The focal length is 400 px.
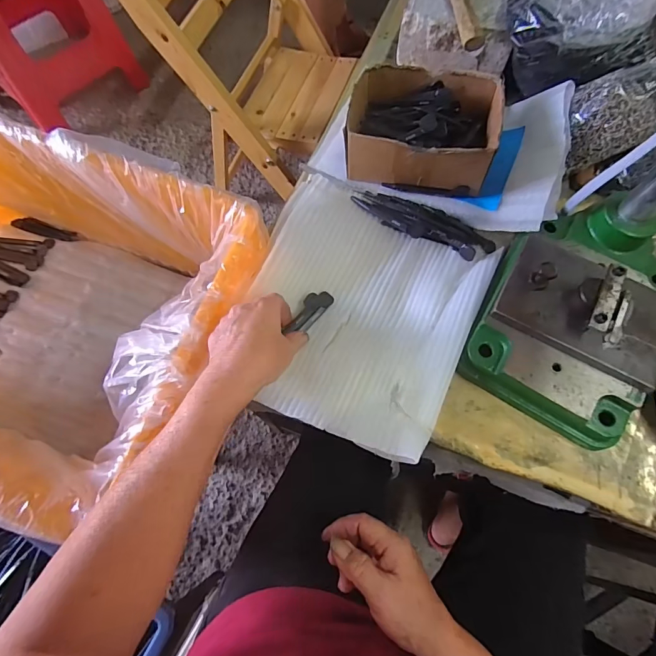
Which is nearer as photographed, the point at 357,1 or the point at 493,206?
the point at 493,206

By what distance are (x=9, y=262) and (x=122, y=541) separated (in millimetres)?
543

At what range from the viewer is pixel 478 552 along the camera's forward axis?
18.04 inches

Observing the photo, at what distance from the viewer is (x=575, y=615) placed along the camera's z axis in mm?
387

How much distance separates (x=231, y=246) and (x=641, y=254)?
42.5 centimetres

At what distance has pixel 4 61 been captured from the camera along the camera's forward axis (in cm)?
95.6

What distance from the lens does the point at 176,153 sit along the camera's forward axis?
1.172 metres

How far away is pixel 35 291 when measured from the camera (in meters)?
0.597

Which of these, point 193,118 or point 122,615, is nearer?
point 122,615

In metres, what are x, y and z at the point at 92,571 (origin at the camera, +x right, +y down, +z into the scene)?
(-0.139, 0.144, 0.242)

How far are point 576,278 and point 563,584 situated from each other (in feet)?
1.015

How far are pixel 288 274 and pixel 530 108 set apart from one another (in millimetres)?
354

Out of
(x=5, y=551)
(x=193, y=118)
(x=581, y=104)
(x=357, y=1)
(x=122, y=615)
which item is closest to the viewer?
(x=122, y=615)

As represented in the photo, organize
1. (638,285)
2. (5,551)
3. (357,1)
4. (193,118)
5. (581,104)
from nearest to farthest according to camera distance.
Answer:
(638,285) → (581,104) → (5,551) → (193,118) → (357,1)

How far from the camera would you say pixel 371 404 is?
1.210 ft

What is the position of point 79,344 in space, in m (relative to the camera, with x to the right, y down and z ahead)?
(-0.342, 0.023, 0.567)

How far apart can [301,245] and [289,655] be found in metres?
0.355

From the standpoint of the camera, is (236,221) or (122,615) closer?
(122,615)

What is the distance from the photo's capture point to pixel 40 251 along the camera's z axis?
2.022ft

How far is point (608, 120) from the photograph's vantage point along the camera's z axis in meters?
0.427

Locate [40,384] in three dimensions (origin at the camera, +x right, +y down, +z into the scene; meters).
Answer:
(-0.376, 0.074, 0.538)

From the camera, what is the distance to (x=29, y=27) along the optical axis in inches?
48.11

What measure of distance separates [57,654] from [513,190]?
543 millimetres
